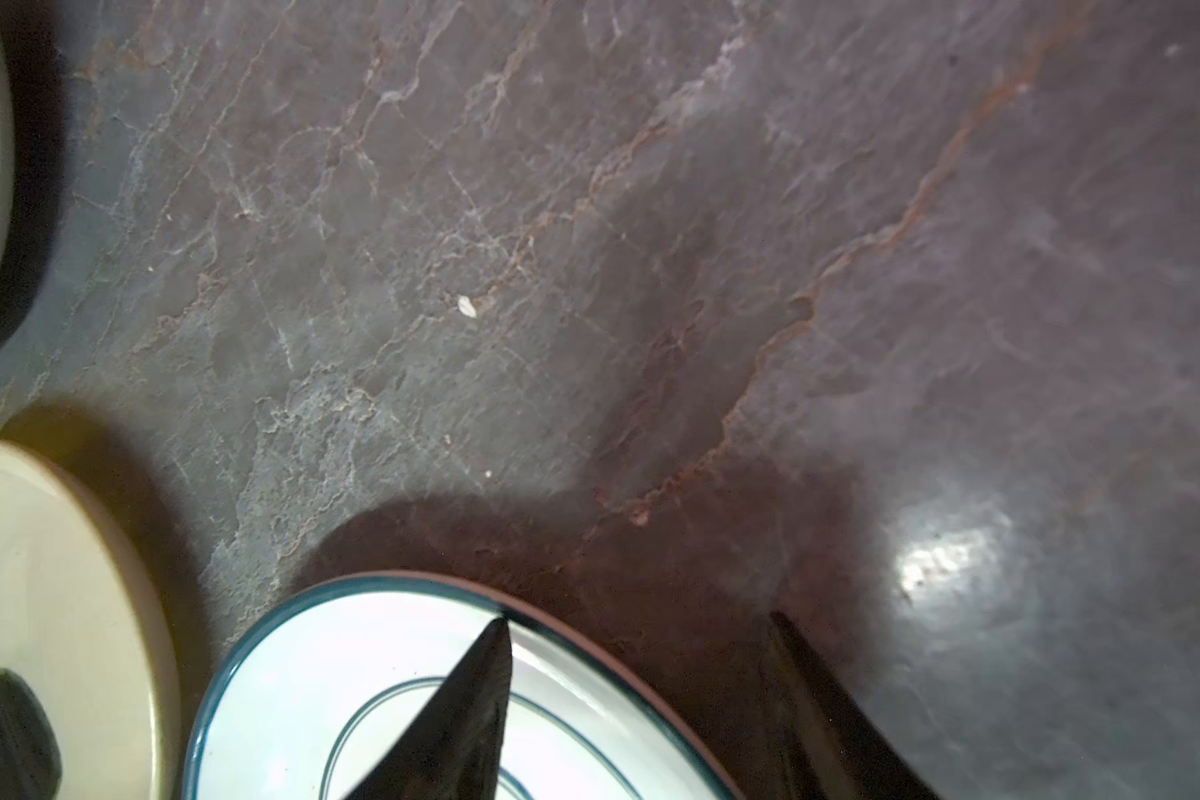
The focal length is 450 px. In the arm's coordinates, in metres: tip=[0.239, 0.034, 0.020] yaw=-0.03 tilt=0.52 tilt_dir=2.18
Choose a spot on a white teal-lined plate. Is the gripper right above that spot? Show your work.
White teal-lined plate: pixel (387, 665)
Going straight down, the gripper lands at: (642, 616)
Gap right in the picture ≈ -0.062 m
Gap up in the picture ≈ -0.014 m
Picture right, in the arm's axes = (cos(yaw), sin(yaw)) = (cos(-0.03), sin(-0.03)) = (1.000, -0.030)
Picture up, in the arm's axes = (-sin(yaw), cos(yaw)) = (0.030, 1.000)
Move = gap right * picture right + gap up * picture up = -0.062 * (1.000, -0.030) + (-0.014) * (0.030, 1.000) = (-0.062, -0.012) m
Goal = tip + move = (0.239, 0.034) + (-0.062, -0.012) = (0.177, 0.022) m
Distance to move = sqrt((-0.062)^2 + (-0.012)^2) = 0.063 m
Lined up (within 0.02 m)? 0.063 >= 0.02, so no
